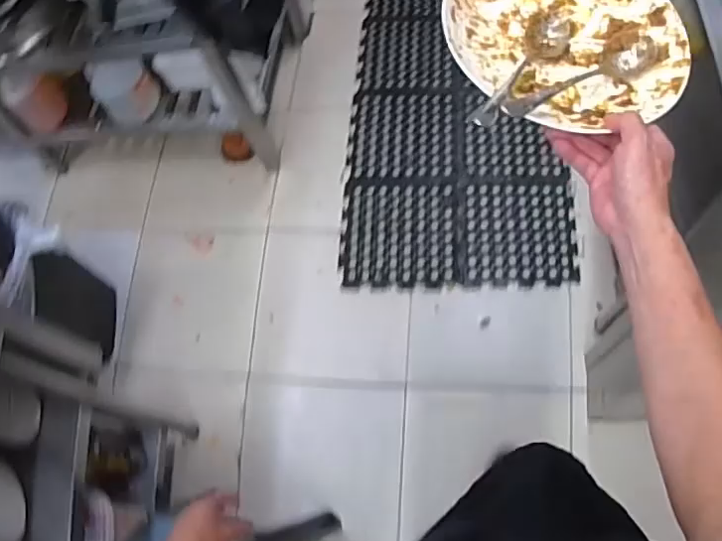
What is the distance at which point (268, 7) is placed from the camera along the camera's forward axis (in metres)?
1.13

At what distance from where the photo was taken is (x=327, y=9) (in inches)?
76.14

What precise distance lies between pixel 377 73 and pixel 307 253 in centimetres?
60.1

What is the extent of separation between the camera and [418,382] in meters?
1.46

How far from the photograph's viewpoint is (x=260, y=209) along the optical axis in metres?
1.70

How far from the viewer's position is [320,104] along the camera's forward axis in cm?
178.1

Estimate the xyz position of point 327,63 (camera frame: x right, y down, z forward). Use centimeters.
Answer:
(-11.2, -63.8, 181.5)

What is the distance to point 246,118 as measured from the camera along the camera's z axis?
156.0 cm

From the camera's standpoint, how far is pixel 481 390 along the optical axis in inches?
56.41

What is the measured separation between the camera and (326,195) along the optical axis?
5.454 ft

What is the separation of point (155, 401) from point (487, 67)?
1287 mm

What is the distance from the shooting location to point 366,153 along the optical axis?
1.69 metres

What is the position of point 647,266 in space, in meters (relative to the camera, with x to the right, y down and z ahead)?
(0.223, -0.002, 0.441)

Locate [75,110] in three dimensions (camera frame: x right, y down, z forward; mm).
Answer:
(-854, -460, 1626)
